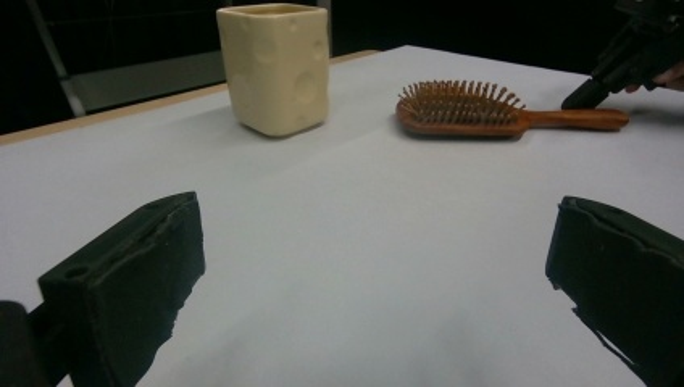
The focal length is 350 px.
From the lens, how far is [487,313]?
0.580 feet

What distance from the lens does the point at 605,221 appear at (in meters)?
0.076

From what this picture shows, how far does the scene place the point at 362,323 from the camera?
0.173 m

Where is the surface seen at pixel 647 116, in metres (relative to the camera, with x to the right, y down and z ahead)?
(0.351, -0.088, 0.399)

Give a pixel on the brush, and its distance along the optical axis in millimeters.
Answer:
(470, 113), 332 millimeters

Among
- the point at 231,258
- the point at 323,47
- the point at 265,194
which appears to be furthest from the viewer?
the point at 323,47

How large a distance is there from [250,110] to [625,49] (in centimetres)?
38.9

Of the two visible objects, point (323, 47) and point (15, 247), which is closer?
point (15, 247)

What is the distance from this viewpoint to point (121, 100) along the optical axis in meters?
1.542

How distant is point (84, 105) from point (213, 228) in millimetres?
1619

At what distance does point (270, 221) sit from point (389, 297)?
9.9 centimetres

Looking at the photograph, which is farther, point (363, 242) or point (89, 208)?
point (89, 208)

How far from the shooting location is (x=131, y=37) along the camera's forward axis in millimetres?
1455

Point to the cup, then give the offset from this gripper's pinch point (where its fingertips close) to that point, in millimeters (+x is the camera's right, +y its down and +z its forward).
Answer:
(276,68), offset (-67, -117, 192)

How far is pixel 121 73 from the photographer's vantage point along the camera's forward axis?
4.897 feet

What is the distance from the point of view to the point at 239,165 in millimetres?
306

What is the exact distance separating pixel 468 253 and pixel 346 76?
1.304ft

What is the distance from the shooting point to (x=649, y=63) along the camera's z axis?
1.098 feet

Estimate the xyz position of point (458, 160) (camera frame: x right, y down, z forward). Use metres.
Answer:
(0.104, -0.030, 0.313)
